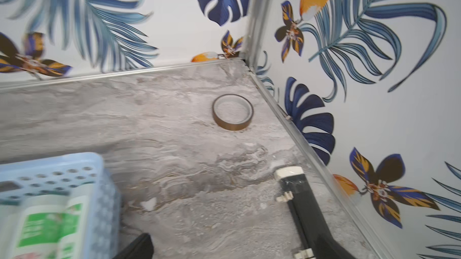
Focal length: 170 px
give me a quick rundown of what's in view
A marble-patterned surface sits against walls printed with leaves and flowers. A brown ring like a roll of tape lies near the back, and a long black item with pale end pieces is on the right. Part of a basket with some items in it shows at the left edge.
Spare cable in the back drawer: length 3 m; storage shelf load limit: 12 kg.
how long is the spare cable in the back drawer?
3 m
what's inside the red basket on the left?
The basket is light blue, not red, and it has white and green items in it.
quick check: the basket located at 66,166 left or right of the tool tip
left
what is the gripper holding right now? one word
Nothing
